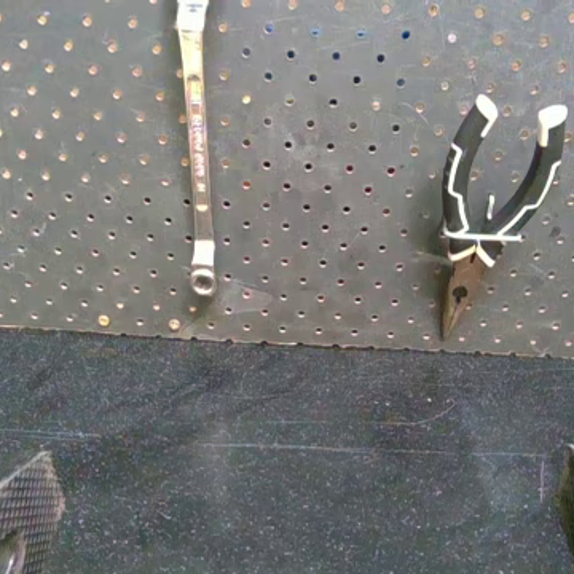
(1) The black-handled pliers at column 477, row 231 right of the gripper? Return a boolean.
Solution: True
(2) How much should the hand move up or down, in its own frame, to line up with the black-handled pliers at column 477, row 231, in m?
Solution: 0.043 m down.
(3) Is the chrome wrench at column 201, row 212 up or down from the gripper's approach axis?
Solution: Down.
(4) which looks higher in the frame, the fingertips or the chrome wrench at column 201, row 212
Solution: The chrome wrench at column 201, row 212.
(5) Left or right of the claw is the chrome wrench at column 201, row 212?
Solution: Left.
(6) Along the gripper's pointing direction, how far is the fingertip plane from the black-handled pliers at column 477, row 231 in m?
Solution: About 0.253 m.
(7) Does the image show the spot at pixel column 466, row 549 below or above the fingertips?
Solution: Below.
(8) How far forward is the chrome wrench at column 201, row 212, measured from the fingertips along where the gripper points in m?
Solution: About 0.246 m.
